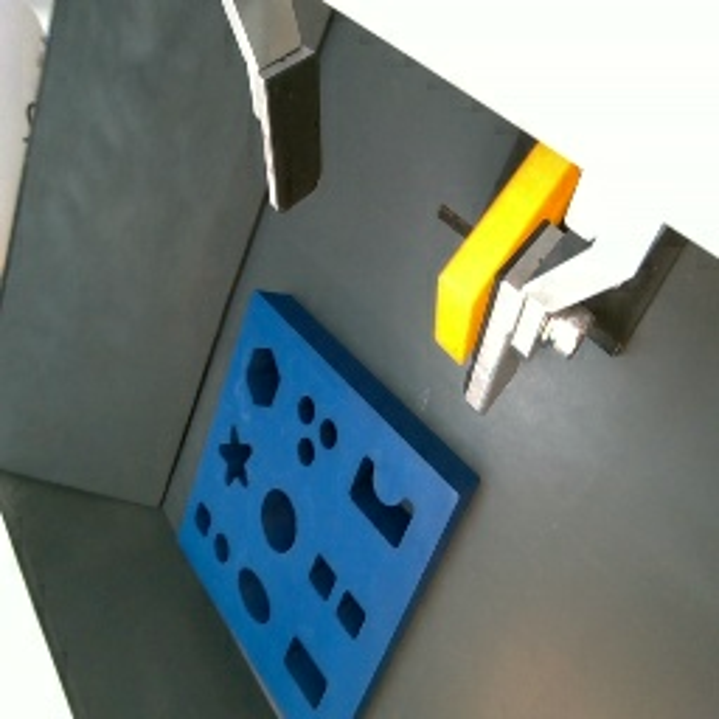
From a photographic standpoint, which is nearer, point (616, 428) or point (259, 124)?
point (616, 428)

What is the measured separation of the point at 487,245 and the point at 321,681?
330 millimetres

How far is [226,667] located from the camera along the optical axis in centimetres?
47.8

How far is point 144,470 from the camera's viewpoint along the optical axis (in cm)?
54.3

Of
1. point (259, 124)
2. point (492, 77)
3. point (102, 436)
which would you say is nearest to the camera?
point (492, 77)

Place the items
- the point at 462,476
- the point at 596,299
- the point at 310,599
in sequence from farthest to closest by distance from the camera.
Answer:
the point at 310,599 > the point at 462,476 > the point at 596,299

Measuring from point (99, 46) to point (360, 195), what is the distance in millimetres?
252

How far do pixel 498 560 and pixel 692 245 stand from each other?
0.675ft

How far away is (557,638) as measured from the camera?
314 millimetres

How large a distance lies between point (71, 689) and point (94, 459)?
18.9 centimetres

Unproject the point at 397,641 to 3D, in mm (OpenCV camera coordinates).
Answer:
(40, 179, 373)

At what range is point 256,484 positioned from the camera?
0.406m

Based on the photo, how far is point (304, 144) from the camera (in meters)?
0.158

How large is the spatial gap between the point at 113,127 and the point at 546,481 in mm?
441

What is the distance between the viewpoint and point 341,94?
41.0cm

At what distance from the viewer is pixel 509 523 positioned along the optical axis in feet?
1.087

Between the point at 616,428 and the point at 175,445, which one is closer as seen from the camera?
the point at 616,428

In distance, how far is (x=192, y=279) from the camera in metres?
0.471

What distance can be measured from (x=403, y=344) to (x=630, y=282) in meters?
0.169

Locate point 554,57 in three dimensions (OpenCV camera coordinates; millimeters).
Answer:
(31, -35, 67)

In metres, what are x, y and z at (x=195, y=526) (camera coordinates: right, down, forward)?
(-0.162, 0.128, 0.455)

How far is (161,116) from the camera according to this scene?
41.2 cm

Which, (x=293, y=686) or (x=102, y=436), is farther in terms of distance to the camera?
(x=102, y=436)
